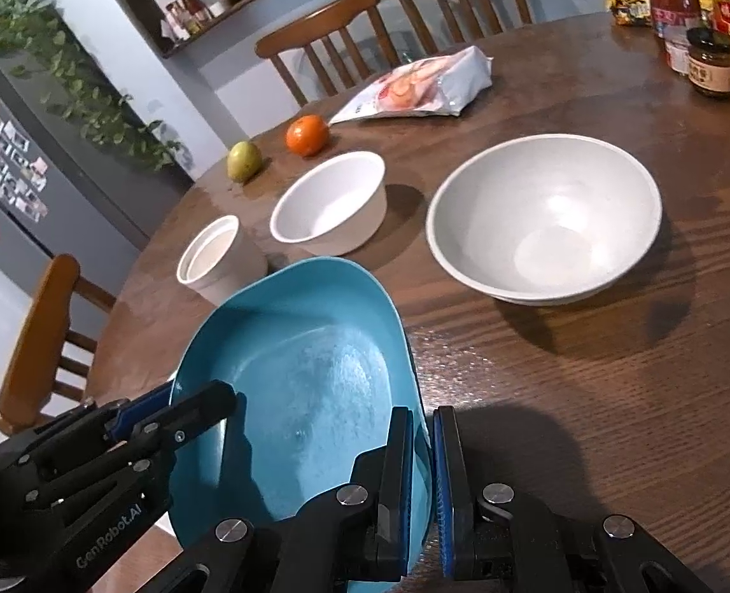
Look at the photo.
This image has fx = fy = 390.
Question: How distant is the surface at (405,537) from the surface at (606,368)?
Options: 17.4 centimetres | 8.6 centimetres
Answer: 17.4 centimetres

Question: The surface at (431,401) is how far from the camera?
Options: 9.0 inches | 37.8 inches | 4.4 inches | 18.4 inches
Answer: 9.0 inches

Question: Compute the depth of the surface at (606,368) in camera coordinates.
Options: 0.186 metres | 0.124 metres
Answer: 0.186 metres

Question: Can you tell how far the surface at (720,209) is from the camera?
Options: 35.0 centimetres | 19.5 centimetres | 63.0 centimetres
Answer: 19.5 centimetres

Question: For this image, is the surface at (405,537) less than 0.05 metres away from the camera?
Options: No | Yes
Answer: No

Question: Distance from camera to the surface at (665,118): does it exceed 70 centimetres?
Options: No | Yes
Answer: No

